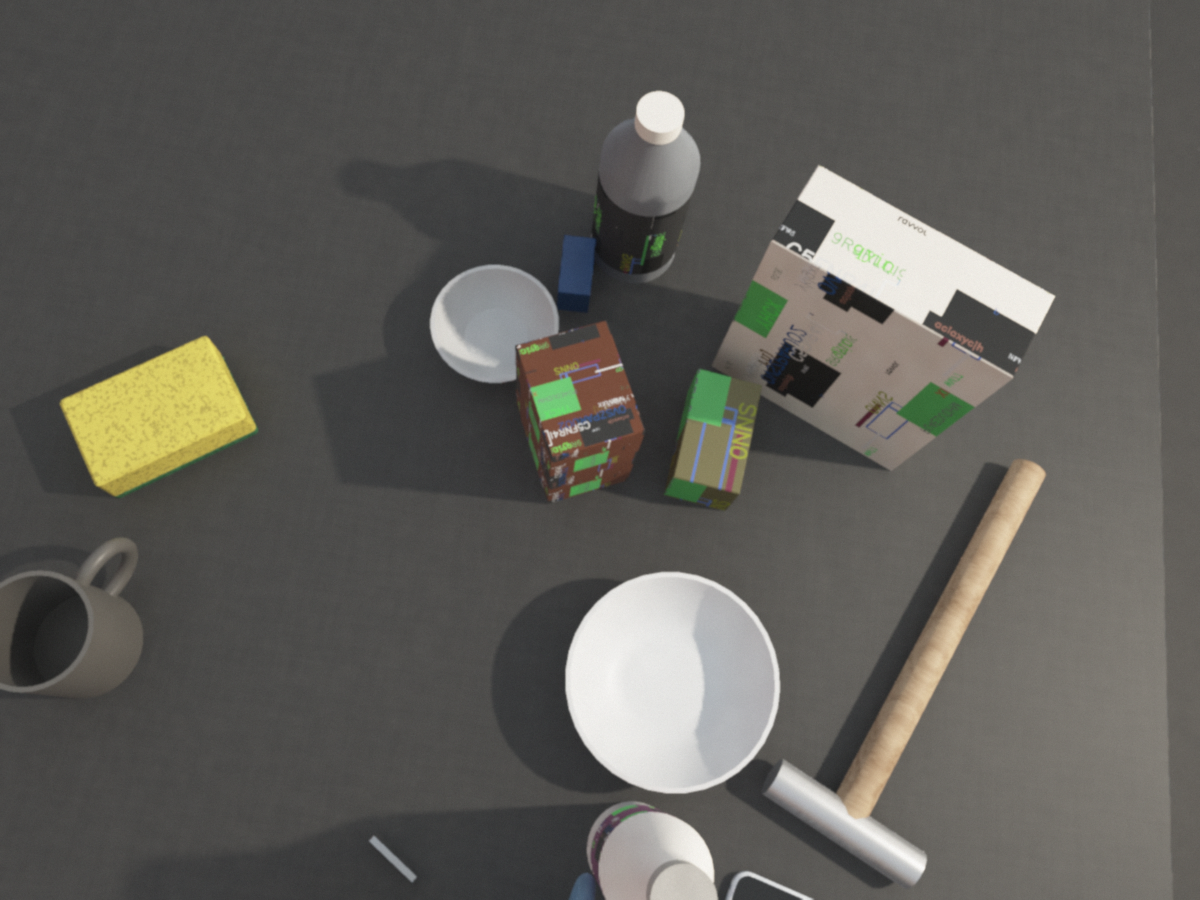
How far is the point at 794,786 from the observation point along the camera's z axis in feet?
2.15

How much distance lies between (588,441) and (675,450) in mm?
129

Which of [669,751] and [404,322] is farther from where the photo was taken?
[404,322]

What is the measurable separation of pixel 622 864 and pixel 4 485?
0.51 metres

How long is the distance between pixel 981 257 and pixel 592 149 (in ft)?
1.15

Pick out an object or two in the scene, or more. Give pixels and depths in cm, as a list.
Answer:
- bottle [644,190]: 66.0 cm
- bowl [490,320]: 75.9 cm

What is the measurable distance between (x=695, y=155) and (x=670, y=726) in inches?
15.30

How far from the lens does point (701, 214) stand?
0.80 meters

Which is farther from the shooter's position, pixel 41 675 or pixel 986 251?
pixel 986 251

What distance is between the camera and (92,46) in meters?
0.81

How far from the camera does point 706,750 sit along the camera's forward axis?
0.67 m

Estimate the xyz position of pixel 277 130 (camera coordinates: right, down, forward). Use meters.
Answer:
(-0.259, -0.256, 0.797)

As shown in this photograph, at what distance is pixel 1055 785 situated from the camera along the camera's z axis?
692 millimetres

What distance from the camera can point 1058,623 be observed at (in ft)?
2.38

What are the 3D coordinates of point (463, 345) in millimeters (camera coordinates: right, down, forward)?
(-103, -79, 750)

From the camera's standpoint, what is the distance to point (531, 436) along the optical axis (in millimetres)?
699

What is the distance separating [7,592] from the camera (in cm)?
61.3

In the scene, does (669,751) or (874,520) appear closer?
(669,751)
